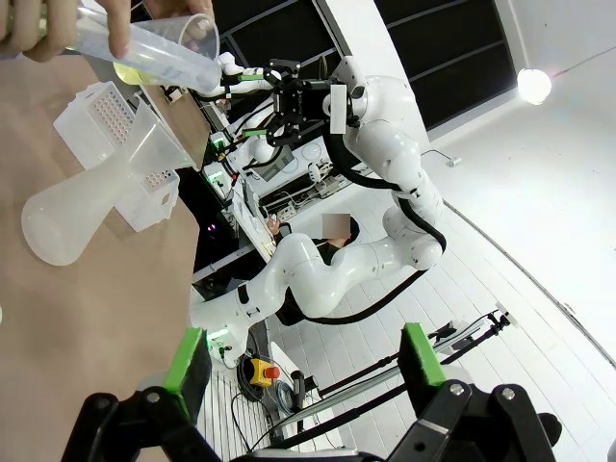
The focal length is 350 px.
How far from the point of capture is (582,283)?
1884mm

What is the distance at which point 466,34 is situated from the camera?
12.494ft

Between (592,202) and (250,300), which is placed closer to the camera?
(250,300)

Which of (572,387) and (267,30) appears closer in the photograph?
(572,387)

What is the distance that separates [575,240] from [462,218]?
117.5cm

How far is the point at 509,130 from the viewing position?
146.36 inches

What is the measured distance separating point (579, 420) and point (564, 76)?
156.42 inches

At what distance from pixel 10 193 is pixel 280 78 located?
0.443m

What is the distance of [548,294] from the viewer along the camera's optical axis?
2.020 meters

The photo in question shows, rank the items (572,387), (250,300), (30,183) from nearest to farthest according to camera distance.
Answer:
1. (30,183)
2. (250,300)
3. (572,387)

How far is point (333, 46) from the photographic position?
4.005 meters

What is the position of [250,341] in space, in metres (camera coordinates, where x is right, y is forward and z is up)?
(-0.188, 1.135, -0.352)

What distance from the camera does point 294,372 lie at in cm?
121.0

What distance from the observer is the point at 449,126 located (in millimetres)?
4493

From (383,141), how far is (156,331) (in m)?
0.507

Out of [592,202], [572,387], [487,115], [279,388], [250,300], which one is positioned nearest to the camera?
[250,300]

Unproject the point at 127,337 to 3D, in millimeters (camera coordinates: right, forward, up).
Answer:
(-251, 433, -141)

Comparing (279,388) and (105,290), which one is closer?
(105,290)

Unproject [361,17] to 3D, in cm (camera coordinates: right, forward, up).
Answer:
(65.9, 357.6, 261.9)

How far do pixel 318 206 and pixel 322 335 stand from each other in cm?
224.5

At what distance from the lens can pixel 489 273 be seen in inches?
98.95

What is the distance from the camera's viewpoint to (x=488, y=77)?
419.8 cm

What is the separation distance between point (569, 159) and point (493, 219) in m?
1.129
